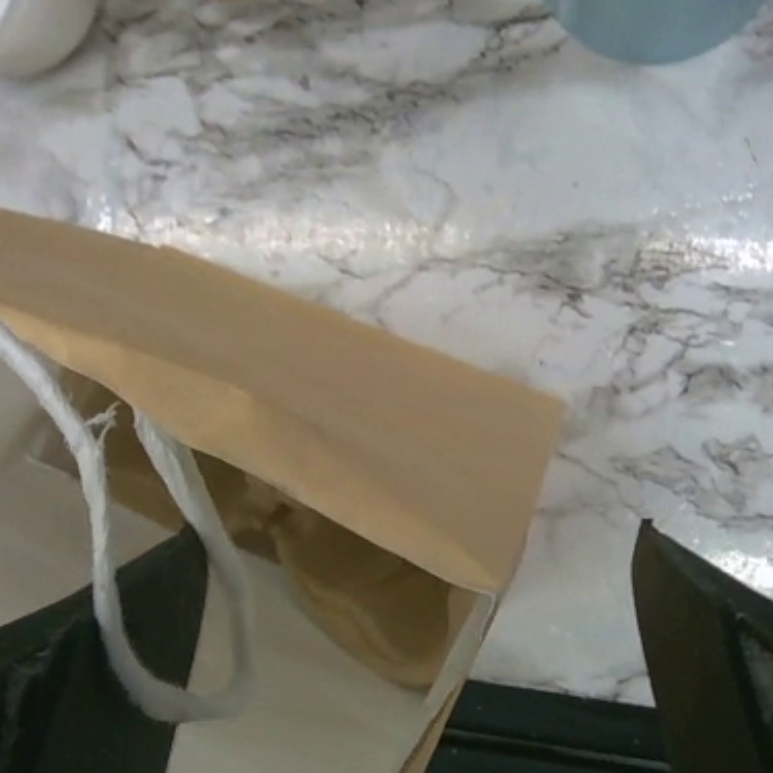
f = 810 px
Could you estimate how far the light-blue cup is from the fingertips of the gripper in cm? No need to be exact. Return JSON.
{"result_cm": 24}
